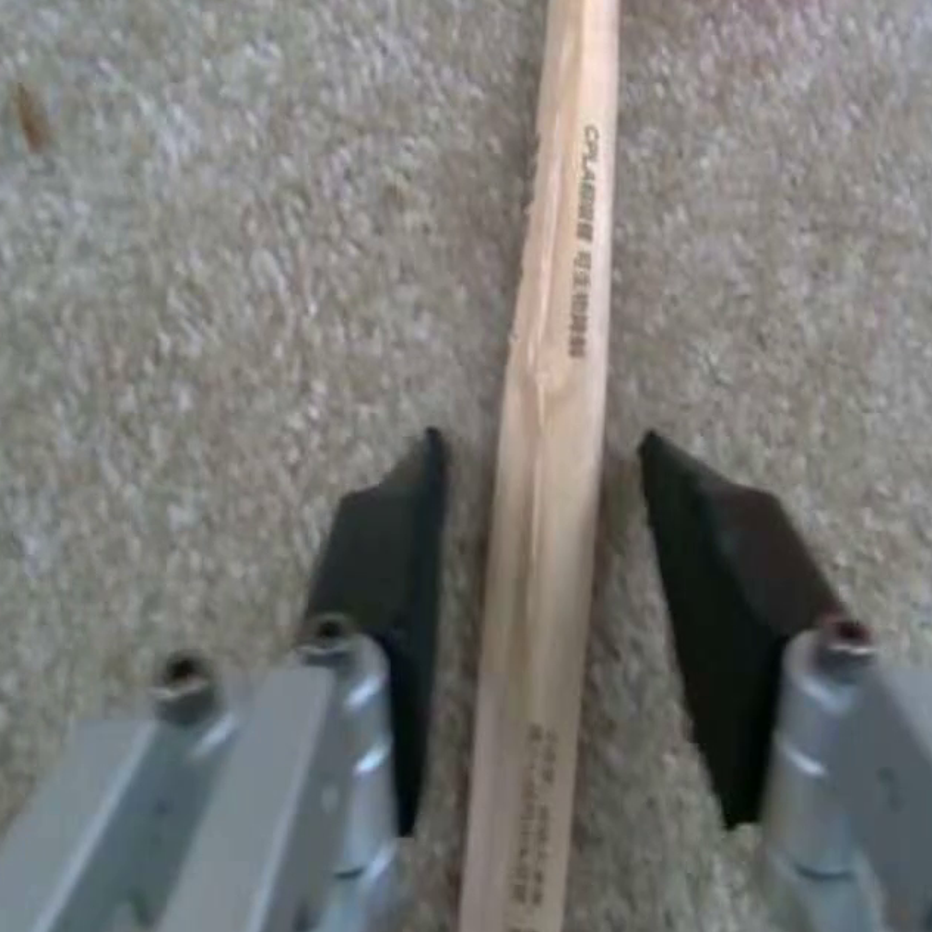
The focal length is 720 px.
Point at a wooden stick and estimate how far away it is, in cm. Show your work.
Position in the image: (556, 372)
Opposite edges: (497, 459), (601, 467)
Size in the image = √((601 - 497)² + (467 - 459)²) = 104 px
Actual size ≈ 1.8 cm
Depth = focal length × actual size / size in the image = 720 × 1.8 / 104 = 12.5 cm
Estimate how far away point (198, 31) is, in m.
0.149
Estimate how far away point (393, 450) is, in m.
0.134
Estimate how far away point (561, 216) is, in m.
0.135
